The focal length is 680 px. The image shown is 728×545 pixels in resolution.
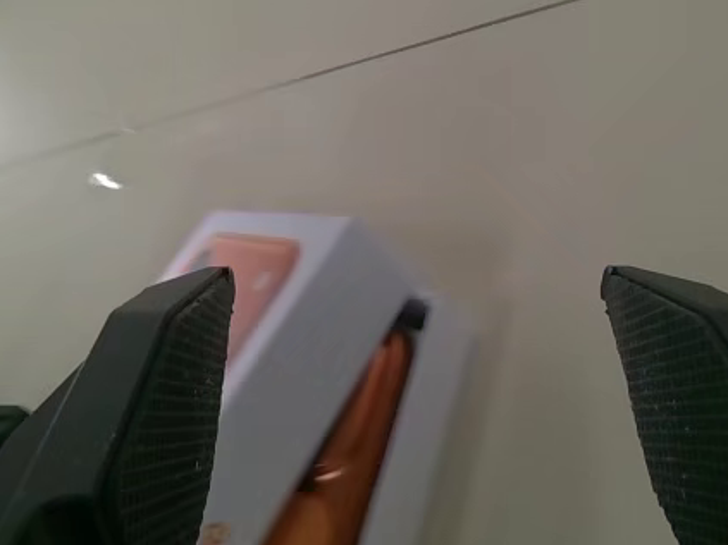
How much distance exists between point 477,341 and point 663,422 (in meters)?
0.10

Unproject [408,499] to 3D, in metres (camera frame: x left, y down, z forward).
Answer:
(-0.010, 0.052, 0.159)

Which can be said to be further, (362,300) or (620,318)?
(362,300)

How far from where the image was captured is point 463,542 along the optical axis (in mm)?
154

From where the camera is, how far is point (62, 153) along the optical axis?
1.487 ft

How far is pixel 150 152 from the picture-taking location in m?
0.37

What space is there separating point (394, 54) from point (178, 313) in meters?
0.22

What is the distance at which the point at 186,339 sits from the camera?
3.11 inches

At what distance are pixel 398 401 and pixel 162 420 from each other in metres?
0.10

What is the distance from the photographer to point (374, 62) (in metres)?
0.28

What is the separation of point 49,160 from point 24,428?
0.45 metres

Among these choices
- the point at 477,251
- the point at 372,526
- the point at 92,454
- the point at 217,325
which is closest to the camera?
the point at 92,454

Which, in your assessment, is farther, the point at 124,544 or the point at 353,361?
the point at 353,361

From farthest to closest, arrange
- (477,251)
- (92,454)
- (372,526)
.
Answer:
(477,251)
(372,526)
(92,454)

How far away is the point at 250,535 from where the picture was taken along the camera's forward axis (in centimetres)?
14.4

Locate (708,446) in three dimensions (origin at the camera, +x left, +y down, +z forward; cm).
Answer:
(-3.7, 1.9, 7.5)

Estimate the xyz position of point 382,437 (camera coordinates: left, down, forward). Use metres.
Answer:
(-0.004, 0.037, 0.155)

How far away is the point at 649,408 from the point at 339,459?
0.259 ft

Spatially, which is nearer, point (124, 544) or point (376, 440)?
point (124, 544)

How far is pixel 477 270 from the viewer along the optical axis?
0.19 m

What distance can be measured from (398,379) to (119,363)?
0.10 metres

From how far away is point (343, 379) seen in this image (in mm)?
156

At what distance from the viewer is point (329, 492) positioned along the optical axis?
149 mm
